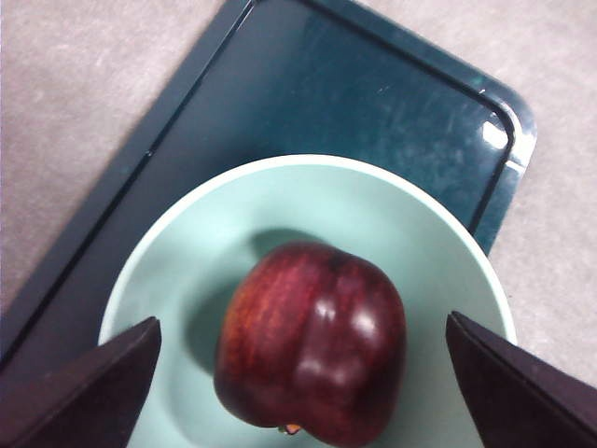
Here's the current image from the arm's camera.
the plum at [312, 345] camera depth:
13.1 cm
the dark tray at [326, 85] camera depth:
20.7 cm
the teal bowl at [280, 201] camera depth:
16.3 cm
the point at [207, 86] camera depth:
20.0 cm
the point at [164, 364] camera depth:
16.0 cm
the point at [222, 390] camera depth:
13.8 cm
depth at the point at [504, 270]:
19.9 cm
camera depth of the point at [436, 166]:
20.3 cm
